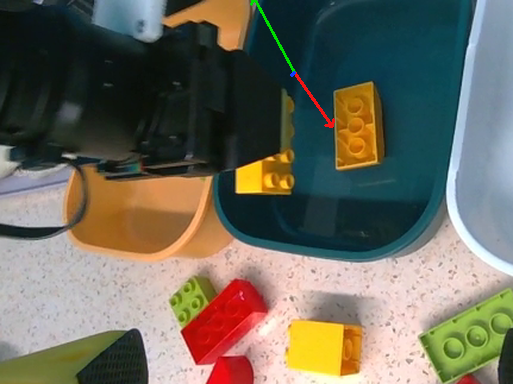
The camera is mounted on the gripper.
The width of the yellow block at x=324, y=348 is 3.2 cm.
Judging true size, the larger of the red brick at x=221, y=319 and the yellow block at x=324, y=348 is the red brick.
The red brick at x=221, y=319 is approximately 3.6 cm in width.
